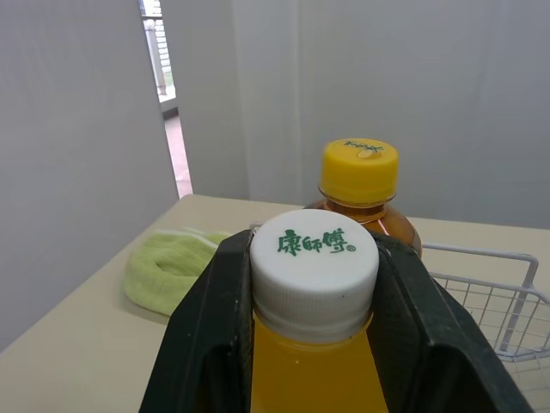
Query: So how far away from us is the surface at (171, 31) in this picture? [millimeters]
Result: 821 millimeters, roughly.
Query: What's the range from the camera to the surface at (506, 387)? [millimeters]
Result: It's about 54 millimeters away.
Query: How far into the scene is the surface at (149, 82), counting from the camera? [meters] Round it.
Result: Roughly 0.80 meters.
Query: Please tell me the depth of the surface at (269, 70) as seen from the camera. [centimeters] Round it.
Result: Close to 82 centimeters.
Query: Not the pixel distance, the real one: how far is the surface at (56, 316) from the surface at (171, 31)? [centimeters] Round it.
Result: Around 68 centimeters, point to point.
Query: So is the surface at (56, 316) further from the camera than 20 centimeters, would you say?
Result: Yes
